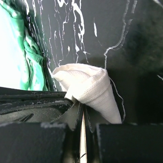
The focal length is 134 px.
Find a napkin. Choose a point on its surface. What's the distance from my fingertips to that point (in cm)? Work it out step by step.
Where the fingertips would meet: at (82, 100), depth ≈ 14.9 cm
Napkin: at (93, 89), depth ≈ 9.6 cm
Ahead = object depth - fingertip depth = 9.6 - 14.9 = -5.3 cm
Right of the fingertips ≈ 0.8 cm
Down from the fingertips ≈ -1.5 cm
Distance = √(ahead² + right² + down²) = √((-5.3)² + 0.8² + (-1.5)²) = 5.6 cm
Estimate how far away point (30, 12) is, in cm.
24.4
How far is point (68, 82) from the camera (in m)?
0.121
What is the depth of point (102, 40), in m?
0.101
